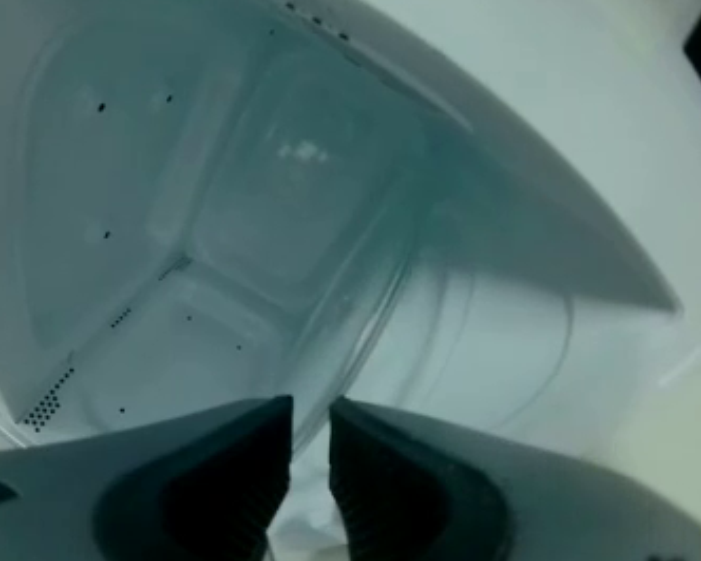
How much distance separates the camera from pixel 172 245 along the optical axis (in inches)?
12.01

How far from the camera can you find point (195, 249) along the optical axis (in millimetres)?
327

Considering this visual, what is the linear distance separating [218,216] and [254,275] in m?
0.077

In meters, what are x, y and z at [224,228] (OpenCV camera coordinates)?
(-0.134, -0.054, 0.320)

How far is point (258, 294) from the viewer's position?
0.354m

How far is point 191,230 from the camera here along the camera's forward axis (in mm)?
316

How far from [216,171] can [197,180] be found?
0.021 m

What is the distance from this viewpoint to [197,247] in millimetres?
327

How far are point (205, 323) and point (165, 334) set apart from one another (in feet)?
0.154

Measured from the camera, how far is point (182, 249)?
0.319 m

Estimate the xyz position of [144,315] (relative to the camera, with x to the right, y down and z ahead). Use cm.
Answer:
(-19.9, 3.9, 27.5)

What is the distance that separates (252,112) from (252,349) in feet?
0.808

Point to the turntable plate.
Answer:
(459, 332)

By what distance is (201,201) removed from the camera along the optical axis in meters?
0.301

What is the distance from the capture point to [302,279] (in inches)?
13.75
